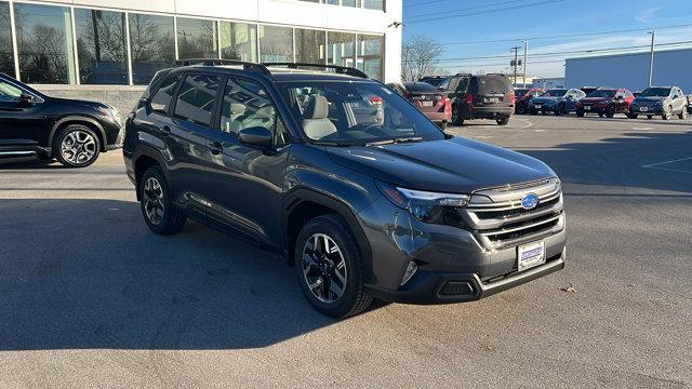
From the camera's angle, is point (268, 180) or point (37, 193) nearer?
point (268, 180)

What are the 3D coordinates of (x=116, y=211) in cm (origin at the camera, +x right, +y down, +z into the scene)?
(-295, 22, 728)

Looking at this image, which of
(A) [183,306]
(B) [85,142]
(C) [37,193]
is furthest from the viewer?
(B) [85,142]

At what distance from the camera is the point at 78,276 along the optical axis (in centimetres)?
487

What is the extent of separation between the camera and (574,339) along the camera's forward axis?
12.3 ft

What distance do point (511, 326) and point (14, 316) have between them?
139 inches

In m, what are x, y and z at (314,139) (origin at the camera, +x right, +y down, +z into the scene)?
(-0.24, -0.41, 4.21)

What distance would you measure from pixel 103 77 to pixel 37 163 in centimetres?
593

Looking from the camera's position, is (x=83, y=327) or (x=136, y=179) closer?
(x=83, y=327)

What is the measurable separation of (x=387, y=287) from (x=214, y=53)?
1617cm

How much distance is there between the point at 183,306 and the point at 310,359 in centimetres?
129

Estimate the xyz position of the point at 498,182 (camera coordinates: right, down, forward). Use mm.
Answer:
(982, -80, 3641)

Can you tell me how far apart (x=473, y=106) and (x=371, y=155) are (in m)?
17.8

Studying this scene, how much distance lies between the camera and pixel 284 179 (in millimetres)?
4227

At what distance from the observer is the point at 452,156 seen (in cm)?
412

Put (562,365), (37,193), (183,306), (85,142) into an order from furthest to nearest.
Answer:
(85,142) → (37,193) → (183,306) → (562,365)

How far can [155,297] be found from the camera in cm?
442

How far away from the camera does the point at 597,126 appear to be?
2233cm

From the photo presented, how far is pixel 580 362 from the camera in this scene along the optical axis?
11.3ft

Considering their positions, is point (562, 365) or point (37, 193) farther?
point (37, 193)

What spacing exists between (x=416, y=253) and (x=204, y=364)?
4.72 feet

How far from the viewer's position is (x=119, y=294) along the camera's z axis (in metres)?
4.48

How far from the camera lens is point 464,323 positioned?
4.00 m
